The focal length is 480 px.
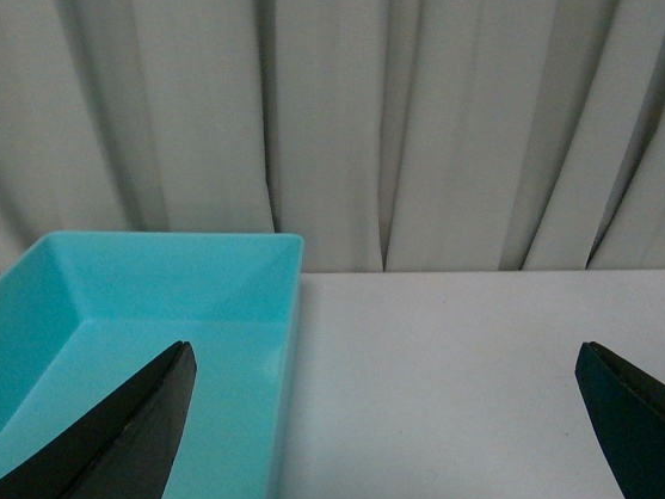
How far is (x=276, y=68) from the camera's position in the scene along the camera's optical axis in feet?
1.39

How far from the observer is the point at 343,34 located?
0.41 m

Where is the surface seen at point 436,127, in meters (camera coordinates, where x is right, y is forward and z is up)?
(0.100, 0.455, 0.118)

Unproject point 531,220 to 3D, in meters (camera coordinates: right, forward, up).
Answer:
(0.228, 0.542, 0.034)

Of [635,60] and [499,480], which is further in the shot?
[635,60]

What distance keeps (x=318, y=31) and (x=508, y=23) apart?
0.534 ft

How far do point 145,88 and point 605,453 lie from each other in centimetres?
46.3

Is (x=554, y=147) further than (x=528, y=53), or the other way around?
(x=554, y=147)

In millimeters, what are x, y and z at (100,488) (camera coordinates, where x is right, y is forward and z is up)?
(-33, 68, -34)

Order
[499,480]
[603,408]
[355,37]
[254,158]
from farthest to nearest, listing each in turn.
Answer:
[254,158] → [355,37] → [499,480] → [603,408]

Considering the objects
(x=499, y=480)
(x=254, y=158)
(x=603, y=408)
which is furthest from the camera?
(x=254, y=158)

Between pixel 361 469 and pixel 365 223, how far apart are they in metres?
0.26

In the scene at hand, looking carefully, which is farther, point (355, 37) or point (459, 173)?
point (459, 173)

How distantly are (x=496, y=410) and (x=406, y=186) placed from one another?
231 millimetres

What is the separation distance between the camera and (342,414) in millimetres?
399

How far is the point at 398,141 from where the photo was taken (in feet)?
1.58

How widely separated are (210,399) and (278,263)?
133 mm

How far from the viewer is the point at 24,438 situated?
0.38 meters

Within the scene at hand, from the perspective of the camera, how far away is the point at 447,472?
1.169 feet

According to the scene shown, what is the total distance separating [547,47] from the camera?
42.0 cm

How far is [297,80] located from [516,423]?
351 millimetres

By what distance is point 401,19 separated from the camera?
41.7 cm

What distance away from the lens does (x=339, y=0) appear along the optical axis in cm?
38.9
